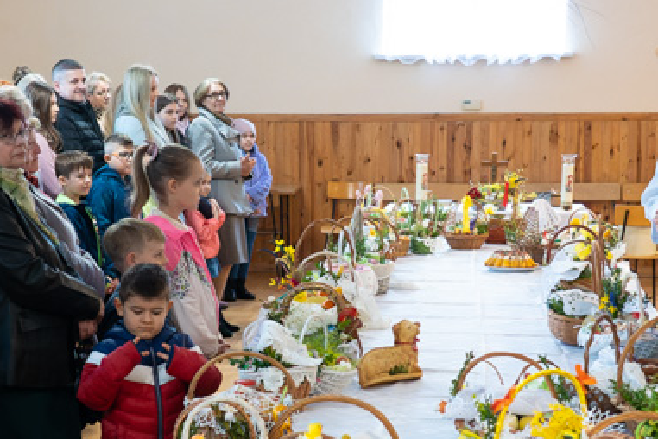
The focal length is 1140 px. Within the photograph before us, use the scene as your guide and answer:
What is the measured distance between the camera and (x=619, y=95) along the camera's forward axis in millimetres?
10060

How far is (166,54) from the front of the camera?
33.1 ft

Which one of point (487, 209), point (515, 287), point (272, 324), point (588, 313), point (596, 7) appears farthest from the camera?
point (596, 7)

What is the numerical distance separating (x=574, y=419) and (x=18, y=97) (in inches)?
77.1

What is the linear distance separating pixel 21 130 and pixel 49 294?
45 centimetres

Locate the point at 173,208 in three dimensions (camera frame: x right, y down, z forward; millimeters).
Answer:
(-501, -37, 3648)

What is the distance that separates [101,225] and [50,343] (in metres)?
1.93

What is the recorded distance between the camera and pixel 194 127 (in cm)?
736

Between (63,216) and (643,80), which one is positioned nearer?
(63,216)

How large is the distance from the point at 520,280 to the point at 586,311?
137 cm

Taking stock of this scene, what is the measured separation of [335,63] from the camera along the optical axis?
10.1 meters

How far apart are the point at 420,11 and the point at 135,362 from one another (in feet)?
25.2

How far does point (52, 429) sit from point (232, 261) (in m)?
4.67

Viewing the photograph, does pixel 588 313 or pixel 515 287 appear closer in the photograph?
pixel 588 313

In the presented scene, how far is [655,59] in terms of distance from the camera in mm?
9973

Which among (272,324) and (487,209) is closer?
(272,324)

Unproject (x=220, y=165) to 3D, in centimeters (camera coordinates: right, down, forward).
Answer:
(-71, -35, 738)

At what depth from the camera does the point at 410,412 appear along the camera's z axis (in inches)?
120

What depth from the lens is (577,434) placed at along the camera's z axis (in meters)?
2.26

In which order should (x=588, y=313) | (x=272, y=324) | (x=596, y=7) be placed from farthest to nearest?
(x=596, y=7)
(x=588, y=313)
(x=272, y=324)

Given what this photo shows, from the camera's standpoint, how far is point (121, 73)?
10.1 m

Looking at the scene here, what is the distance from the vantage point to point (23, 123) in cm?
305

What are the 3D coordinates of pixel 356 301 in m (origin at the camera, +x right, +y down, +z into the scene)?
(0.09, 0.28, 3.87)
